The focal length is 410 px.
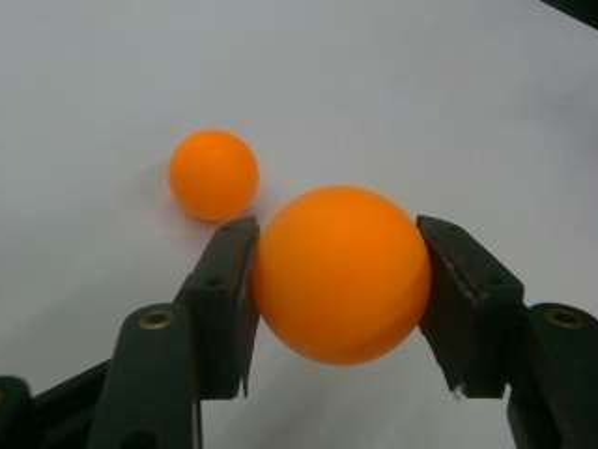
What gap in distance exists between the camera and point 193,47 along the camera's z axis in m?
0.270

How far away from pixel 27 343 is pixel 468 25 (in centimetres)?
41.6

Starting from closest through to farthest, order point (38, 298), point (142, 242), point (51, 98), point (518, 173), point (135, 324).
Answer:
point (135, 324) → point (38, 298) → point (142, 242) → point (51, 98) → point (518, 173)

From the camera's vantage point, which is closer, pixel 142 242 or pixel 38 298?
pixel 38 298

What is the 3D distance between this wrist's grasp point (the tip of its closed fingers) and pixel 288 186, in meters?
0.105

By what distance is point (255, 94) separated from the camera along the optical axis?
0.832ft

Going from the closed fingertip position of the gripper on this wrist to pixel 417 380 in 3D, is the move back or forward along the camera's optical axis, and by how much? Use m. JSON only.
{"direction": "forward", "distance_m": 0.051}

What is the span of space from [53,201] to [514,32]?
420 millimetres

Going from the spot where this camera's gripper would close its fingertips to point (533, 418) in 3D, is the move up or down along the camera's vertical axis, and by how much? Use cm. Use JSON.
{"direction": "down", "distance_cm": 2.2}

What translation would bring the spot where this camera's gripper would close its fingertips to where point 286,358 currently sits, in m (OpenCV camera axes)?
(-0.014, 0.045, 0.047)

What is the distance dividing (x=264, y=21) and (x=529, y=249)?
243mm

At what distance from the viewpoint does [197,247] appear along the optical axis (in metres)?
0.181

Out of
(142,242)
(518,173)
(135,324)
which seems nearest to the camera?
(135,324)

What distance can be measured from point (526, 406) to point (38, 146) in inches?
8.71

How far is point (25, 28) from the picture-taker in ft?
0.804

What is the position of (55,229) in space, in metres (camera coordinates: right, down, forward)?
(-0.105, 0.002, 0.173)

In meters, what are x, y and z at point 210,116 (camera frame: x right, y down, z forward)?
(-0.051, -0.062, 0.233)

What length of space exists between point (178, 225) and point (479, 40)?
326 mm

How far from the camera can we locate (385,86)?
289 mm

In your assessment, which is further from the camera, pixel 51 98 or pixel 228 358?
pixel 51 98

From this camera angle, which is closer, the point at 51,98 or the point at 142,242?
the point at 142,242

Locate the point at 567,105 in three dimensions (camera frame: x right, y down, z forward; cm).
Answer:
(21.6, -9.5, 32.4)

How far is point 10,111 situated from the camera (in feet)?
0.675

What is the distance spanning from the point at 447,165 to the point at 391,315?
0.200 m

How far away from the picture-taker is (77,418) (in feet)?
0.202

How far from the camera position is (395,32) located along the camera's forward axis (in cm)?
34.0

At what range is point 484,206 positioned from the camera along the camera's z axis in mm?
234
